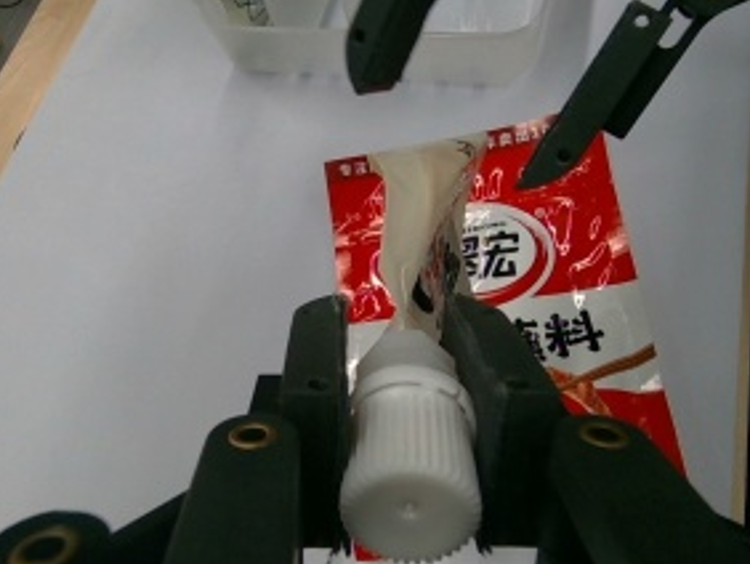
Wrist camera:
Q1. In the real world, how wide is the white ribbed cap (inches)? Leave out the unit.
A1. 0.7

